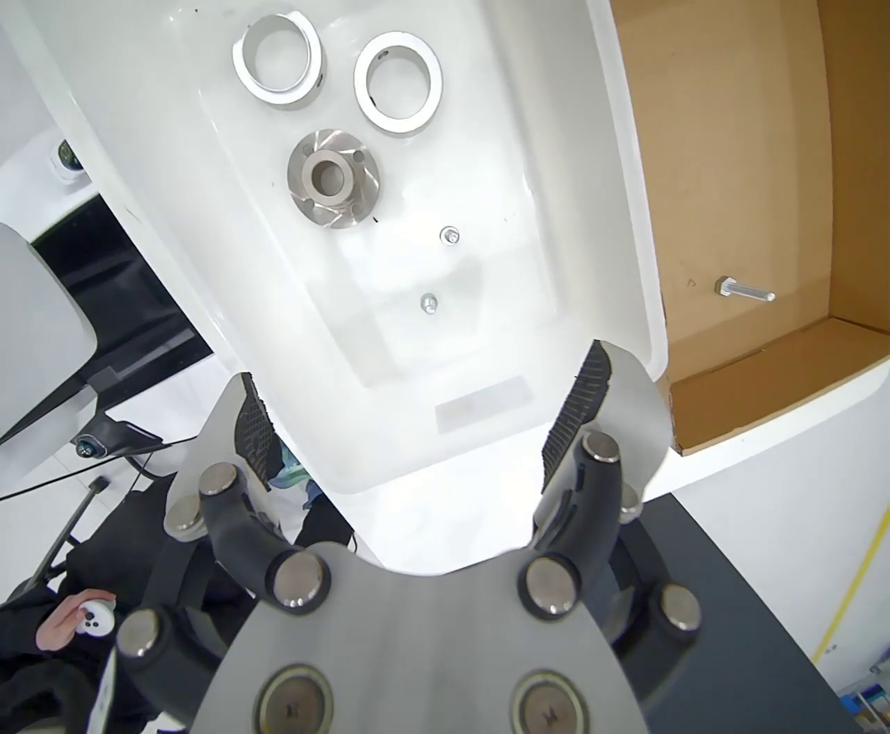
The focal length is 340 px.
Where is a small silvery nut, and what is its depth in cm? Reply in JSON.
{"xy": [450, 236], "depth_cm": 23.0}
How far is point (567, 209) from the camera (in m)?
0.22
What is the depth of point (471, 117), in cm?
20.2
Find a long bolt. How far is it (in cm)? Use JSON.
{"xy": [743, 288], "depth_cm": 23.6}
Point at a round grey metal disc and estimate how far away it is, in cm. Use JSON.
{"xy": [332, 179], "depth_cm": 19.5}
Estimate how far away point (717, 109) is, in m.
0.20
